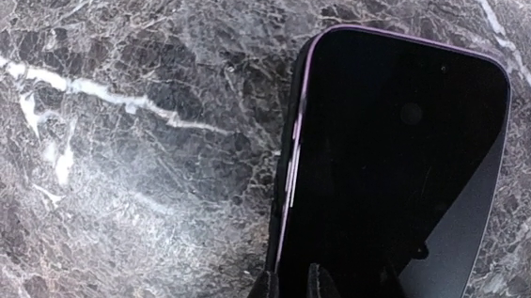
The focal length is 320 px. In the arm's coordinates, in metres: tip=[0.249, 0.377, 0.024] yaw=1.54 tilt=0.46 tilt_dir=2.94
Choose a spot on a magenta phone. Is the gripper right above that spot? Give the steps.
Magenta phone: at (393, 137)
Spot straight below the gripper: (289, 263)
Error right in the picture ≈ 0.029 m
Error up in the picture ≈ 0.047 m
Picture right, in the arm's axes = (cos(yaw), sin(yaw)) = (cos(1.54), sin(1.54)) = (0.031, 1.000)
Picture up, in the arm's axes = (-sin(yaw), cos(yaw)) = (-1.000, 0.031)
Move = error right * picture right + error up * picture up = 0.029 * (0.031, 1.000) + 0.047 * (-1.000, 0.031) = (-0.046, 0.030) m
Goal = tip + move = (0.249, 0.377) + (-0.046, 0.030) = (0.203, 0.407) m
Distance to move = sqrt((-0.046)^2 + 0.030^2) = 0.055 m
Lined up (within 0.02 m)? 0.055 >= 0.02, so no
